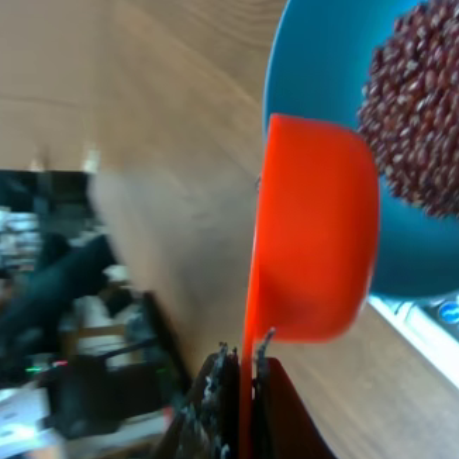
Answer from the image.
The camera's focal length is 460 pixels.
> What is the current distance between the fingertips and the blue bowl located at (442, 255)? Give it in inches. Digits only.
5.9
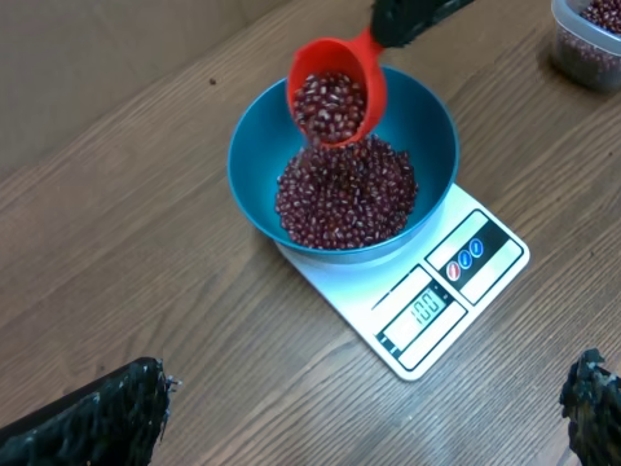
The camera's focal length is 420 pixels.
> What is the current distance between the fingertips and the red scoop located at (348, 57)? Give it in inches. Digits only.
7.8
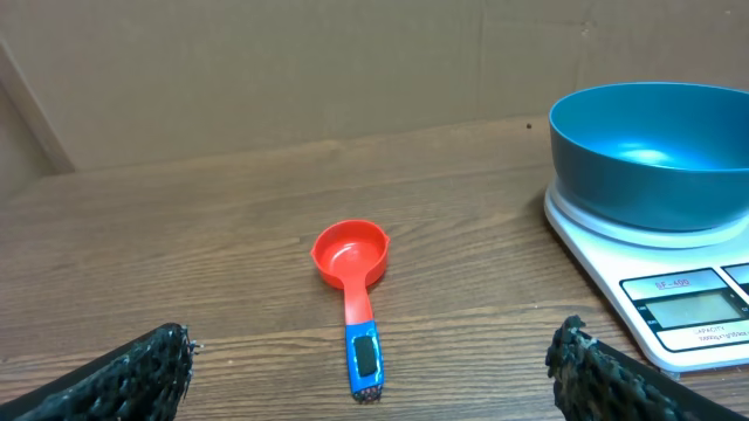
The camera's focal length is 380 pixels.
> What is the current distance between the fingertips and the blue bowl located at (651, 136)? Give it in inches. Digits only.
15.2
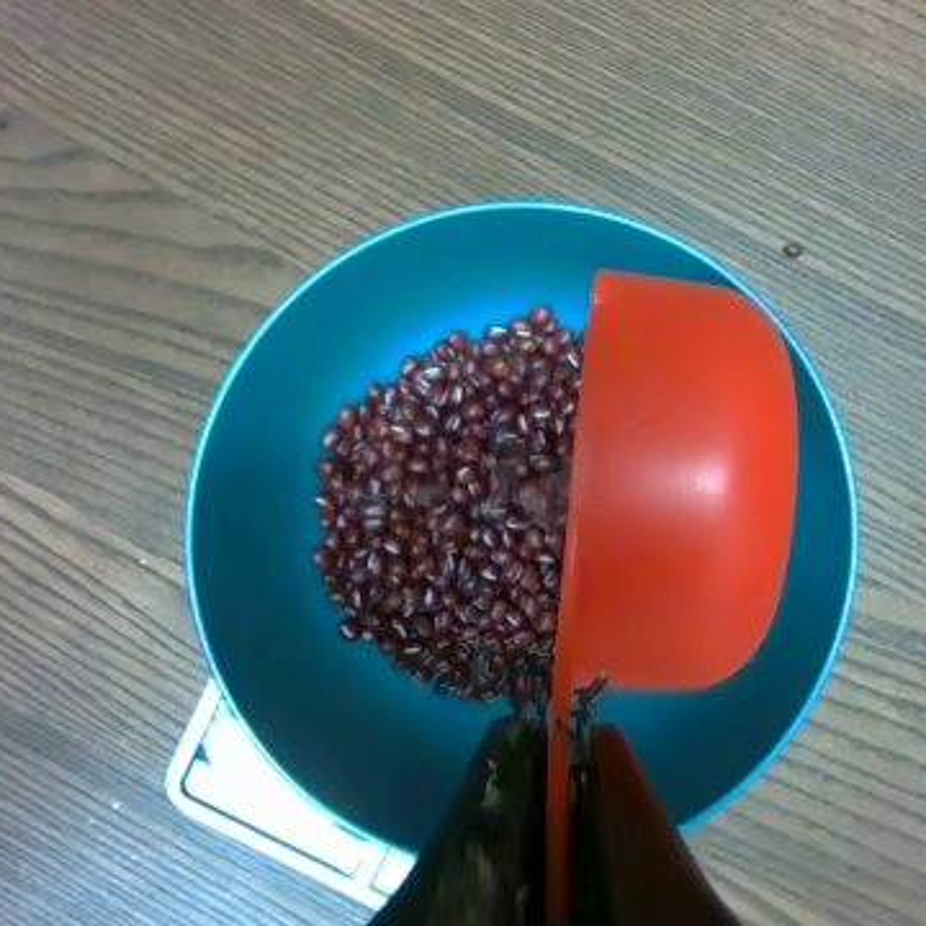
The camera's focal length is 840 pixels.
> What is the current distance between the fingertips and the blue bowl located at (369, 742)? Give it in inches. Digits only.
6.1
